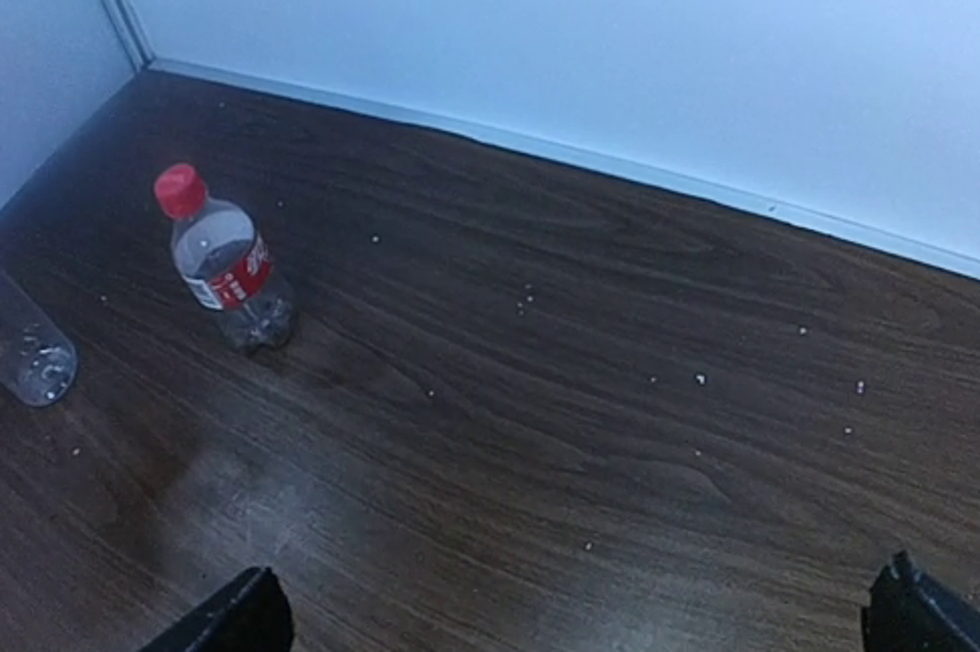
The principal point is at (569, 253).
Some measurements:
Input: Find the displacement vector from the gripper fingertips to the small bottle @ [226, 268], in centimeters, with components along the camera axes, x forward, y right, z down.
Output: 31.0, -22.2, -4.5
